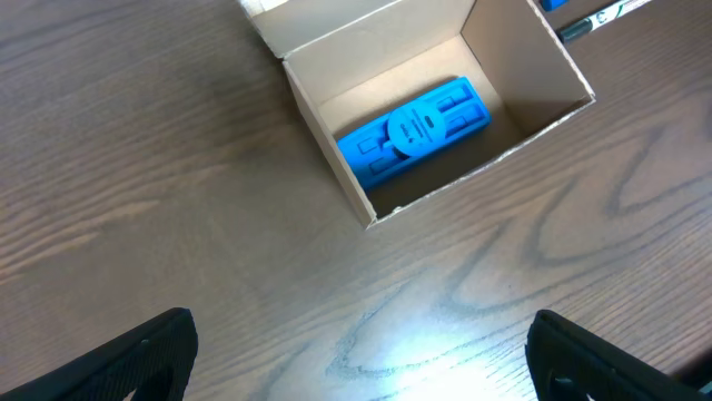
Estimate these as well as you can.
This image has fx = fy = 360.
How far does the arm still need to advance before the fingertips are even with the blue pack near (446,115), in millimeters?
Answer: Approx. 269 mm.
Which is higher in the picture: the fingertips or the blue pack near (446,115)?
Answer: In the picture, the blue pack near (446,115) appears higher than the fingertips.
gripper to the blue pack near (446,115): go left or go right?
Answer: Should be right.
